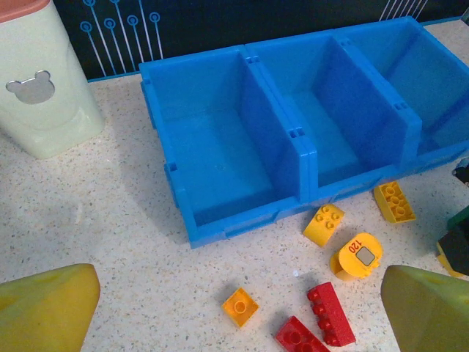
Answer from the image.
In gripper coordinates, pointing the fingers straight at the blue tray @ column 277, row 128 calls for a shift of 4.7 cm to the right and 3.7 cm down.
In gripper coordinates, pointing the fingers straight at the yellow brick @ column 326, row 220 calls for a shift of 11.8 cm to the right and 15.4 cm down.
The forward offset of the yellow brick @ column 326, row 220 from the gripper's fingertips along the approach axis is 24.8 cm.
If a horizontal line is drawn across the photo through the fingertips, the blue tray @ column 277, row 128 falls above it.
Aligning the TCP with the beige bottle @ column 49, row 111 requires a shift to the left.
